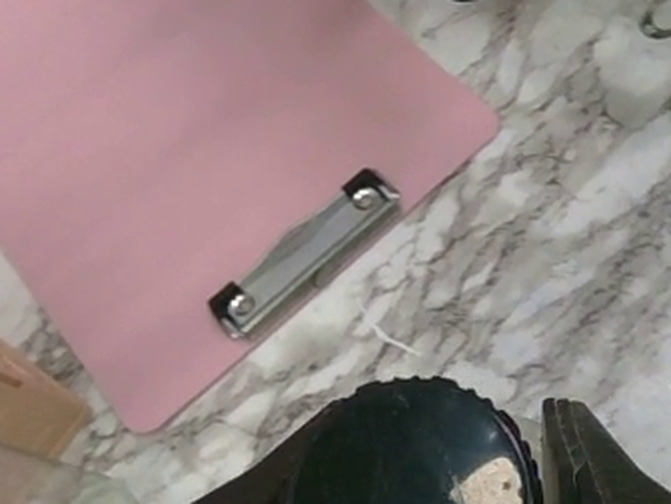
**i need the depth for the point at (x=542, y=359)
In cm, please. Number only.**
35.0

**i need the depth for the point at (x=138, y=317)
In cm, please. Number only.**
41.7

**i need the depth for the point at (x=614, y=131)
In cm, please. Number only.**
38.2

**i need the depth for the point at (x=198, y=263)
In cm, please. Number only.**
42.0

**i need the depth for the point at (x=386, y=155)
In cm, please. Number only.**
41.2

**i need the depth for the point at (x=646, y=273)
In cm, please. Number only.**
35.0

